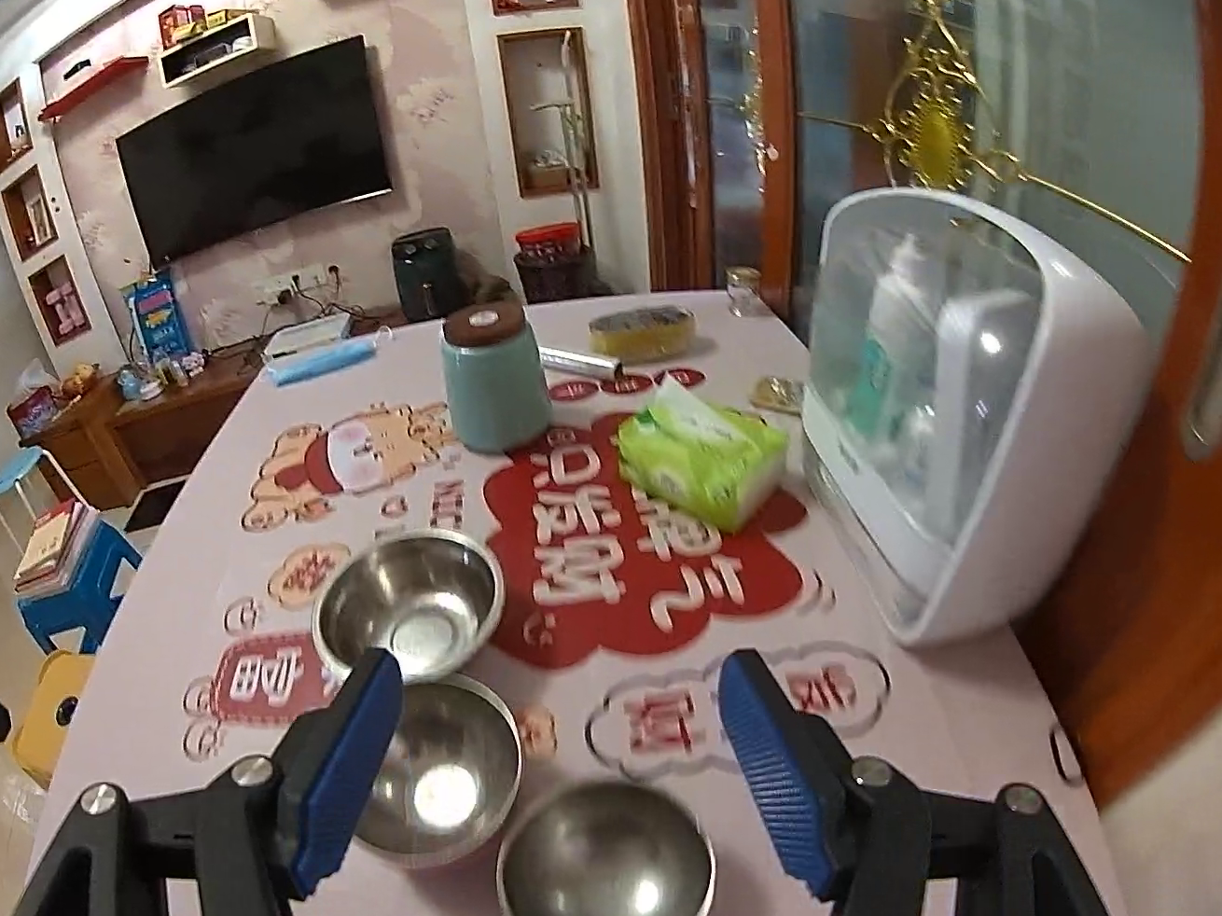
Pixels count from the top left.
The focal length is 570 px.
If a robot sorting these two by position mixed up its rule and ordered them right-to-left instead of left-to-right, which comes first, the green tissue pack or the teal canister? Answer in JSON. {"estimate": "the green tissue pack"}
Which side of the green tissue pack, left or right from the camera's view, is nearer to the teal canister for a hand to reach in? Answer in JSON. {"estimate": "left"}
